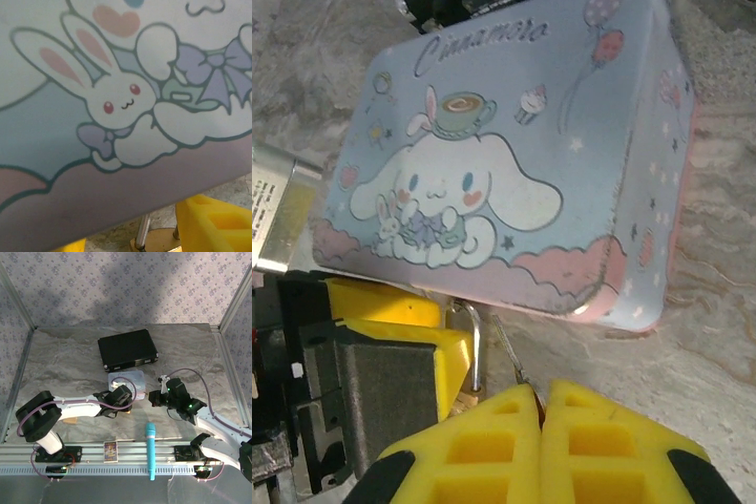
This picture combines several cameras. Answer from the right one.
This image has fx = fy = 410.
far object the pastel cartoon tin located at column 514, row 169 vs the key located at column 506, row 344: key
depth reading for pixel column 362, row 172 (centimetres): 21.9
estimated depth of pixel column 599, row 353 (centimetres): 19.2
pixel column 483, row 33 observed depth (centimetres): 18.6
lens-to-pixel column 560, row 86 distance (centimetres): 15.0
